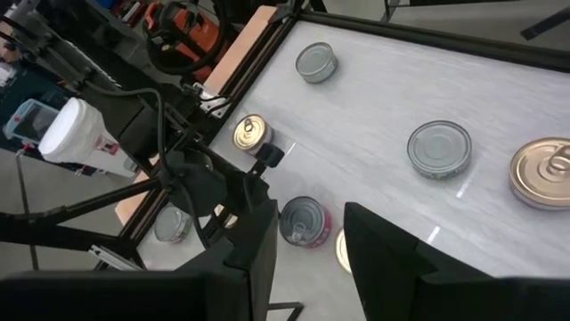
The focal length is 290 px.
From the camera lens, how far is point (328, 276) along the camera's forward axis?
1.527 ft

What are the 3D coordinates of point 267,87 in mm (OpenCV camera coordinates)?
(-47, -183, 713)

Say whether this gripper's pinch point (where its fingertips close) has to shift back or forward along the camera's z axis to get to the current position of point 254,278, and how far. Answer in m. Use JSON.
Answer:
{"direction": "back", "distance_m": 0.046}

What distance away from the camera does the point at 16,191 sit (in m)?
3.26

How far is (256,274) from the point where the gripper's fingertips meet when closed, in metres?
0.05

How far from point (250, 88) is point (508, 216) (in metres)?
0.59

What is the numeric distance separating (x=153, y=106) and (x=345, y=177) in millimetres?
330

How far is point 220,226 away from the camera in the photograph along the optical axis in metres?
0.44

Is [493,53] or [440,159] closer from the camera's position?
[440,159]

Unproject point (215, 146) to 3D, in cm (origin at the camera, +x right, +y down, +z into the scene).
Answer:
(-17.8, -3.8, 72.4)

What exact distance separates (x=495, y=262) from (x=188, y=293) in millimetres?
451

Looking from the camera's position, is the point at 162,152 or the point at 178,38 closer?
the point at 162,152

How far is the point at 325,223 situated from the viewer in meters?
0.46

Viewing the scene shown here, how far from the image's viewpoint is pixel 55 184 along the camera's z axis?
119.82 inches

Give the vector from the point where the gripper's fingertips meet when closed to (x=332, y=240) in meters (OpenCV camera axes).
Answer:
(0.067, 0.113, 0.376)

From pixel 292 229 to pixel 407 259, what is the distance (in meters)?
0.42

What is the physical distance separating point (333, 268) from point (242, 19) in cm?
232.6

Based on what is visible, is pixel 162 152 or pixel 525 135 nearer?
pixel 162 152

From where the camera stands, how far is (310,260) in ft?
1.61

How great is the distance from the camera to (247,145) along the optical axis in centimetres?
60.8

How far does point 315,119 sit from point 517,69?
341 millimetres

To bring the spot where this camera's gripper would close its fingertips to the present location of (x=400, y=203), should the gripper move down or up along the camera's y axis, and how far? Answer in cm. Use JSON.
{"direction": "down", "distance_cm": 4.8}

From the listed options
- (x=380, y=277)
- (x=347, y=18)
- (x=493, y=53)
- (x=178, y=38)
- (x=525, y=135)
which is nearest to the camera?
(x=380, y=277)

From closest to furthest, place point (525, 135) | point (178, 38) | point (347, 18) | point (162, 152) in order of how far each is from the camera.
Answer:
point (162, 152) < point (525, 135) < point (347, 18) < point (178, 38)

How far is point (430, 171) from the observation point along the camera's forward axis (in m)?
0.42

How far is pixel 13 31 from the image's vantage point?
34.7cm

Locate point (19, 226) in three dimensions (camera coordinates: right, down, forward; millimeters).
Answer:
(-499, 121, 532)
